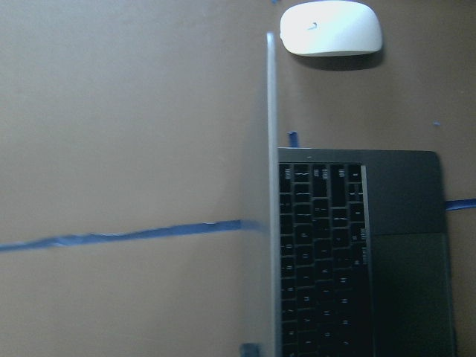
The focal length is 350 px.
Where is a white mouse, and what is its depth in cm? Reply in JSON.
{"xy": [328, 27], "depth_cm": 36.1}
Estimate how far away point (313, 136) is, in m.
0.364
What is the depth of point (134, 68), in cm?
35.0
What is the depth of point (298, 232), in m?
0.320
